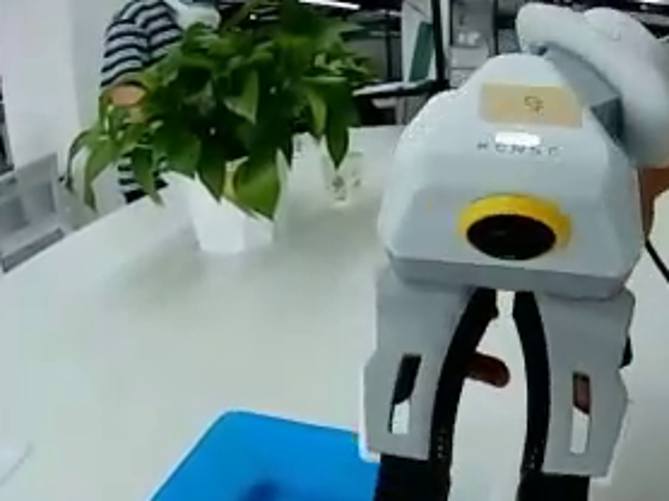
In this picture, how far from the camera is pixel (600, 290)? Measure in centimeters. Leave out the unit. 14.2
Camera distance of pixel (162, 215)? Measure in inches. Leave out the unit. 39.6
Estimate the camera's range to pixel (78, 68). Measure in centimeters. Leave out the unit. 265.5
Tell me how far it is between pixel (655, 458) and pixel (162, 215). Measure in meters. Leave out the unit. 0.959
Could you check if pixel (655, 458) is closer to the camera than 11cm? Nope.
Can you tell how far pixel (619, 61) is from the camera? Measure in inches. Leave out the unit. 4.4
